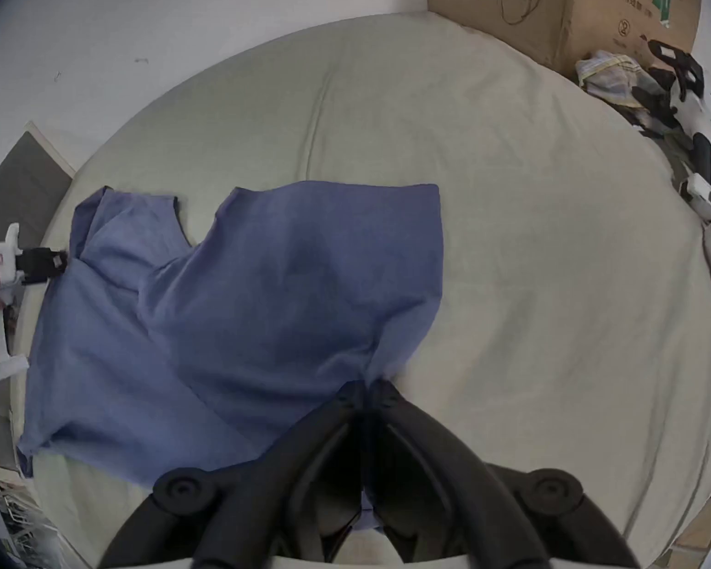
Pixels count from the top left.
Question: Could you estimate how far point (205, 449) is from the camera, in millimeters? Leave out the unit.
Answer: 124

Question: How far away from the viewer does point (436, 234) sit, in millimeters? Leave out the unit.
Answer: 153

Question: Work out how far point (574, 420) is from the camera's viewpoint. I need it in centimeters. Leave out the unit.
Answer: 9.4

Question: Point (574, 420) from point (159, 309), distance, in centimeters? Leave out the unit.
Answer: 28.1

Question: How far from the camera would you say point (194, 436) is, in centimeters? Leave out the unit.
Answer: 12.8

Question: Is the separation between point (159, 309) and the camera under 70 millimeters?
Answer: No.

